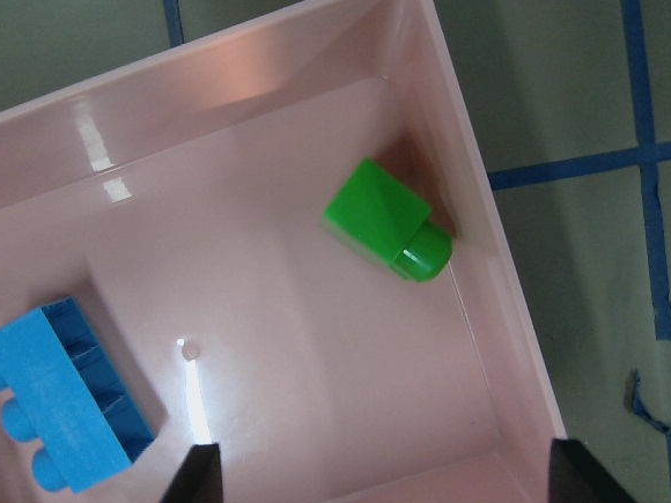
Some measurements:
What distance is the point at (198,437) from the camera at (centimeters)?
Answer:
31
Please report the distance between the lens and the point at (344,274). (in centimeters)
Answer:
30
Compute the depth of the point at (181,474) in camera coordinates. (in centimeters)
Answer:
13
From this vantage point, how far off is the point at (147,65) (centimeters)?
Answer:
19
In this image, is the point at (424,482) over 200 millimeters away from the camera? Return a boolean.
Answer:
True
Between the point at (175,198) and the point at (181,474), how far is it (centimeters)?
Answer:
20
